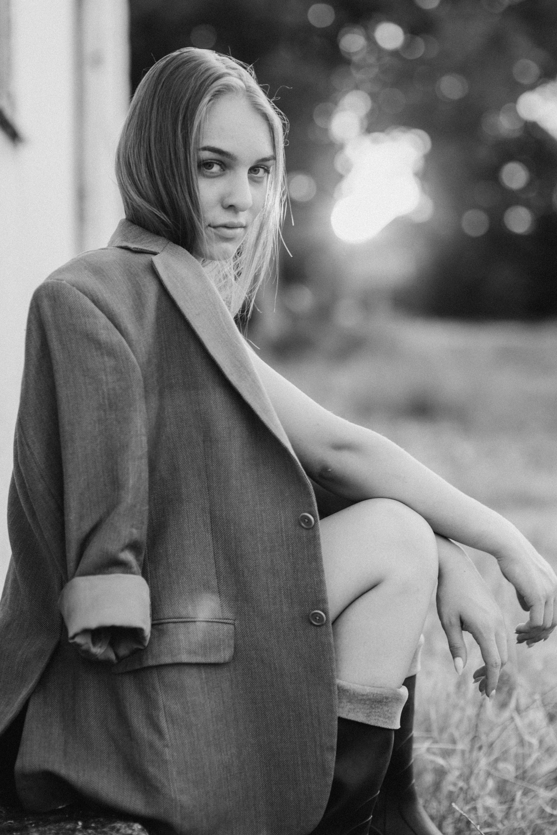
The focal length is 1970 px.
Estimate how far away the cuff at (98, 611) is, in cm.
216.0
